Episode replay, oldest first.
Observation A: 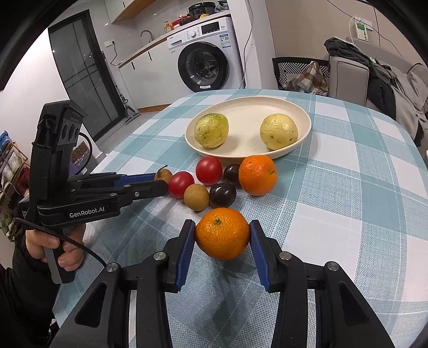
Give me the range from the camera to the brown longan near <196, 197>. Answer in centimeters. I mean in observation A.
Close to 15.9 centimetres.
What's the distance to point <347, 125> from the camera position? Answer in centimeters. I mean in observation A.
Maybe 22.1 centimetres.
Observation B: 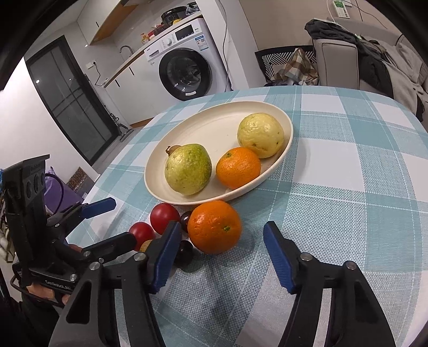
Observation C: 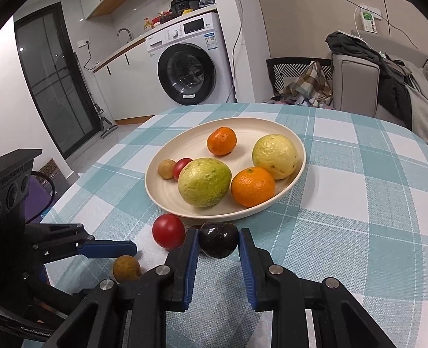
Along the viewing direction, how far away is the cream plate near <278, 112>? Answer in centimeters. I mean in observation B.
Looks like 18.8 centimetres.
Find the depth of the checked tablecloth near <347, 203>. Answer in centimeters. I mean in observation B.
Depth: 11.2 centimetres.
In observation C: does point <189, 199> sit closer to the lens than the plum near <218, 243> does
no
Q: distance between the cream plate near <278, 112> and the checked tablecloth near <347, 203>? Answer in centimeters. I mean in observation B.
They're about 13.9 centimetres apart.
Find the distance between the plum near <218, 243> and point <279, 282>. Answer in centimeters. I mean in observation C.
It comes to 5.1 centimetres.
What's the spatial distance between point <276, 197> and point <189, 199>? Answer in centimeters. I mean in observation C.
approx 7.7 centimetres
